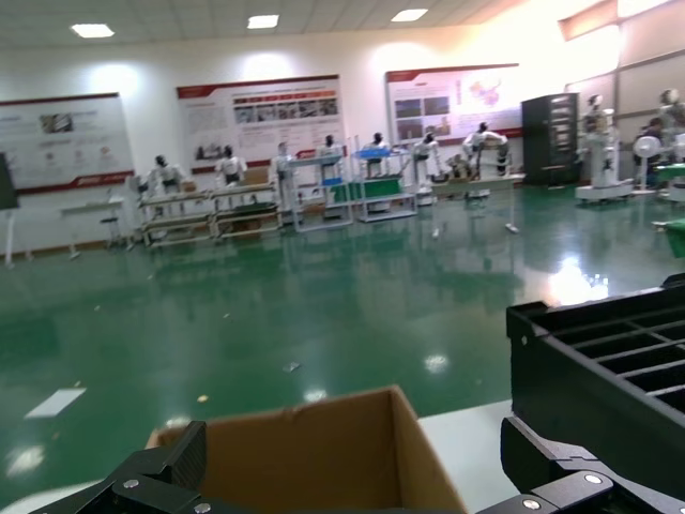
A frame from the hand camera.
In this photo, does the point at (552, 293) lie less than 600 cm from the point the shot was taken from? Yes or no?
yes
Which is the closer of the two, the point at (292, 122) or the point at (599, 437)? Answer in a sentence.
Between the point at (292, 122) and the point at (599, 437), the one more in the foreground is the point at (599, 437).
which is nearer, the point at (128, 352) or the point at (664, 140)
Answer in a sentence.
For the point at (128, 352) versus the point at (664, 140), closer to the camera is the point at (128, 352).
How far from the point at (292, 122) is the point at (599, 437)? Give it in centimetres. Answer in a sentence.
Measured in 3D, the distance from the point at (599, 437) to the point at (292, 122) is 744 cm.
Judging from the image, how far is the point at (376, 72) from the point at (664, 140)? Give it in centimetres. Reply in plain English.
Straight-line distance, the point at (376, 72) to the point at (664, 140): 450 cm.
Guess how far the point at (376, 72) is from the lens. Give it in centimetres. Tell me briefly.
The point at (376, 72) is at a depth of 748 cm.
